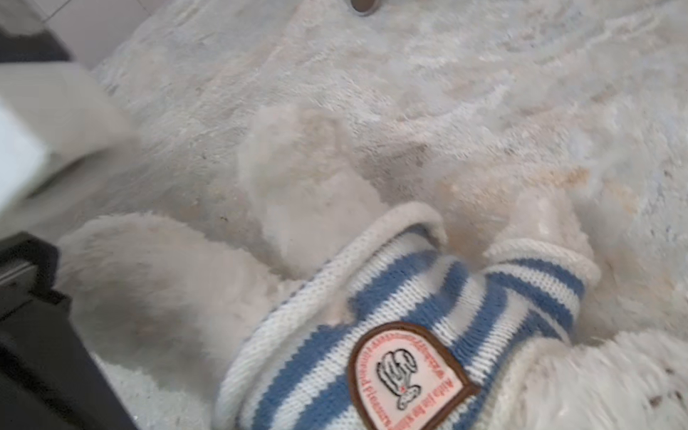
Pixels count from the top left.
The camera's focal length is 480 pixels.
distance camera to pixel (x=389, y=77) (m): 0.382
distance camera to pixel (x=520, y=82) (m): 0.322
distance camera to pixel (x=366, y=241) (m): 0.166
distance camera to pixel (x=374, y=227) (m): 0.171
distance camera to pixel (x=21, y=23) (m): 0.112
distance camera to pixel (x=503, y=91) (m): 0.325
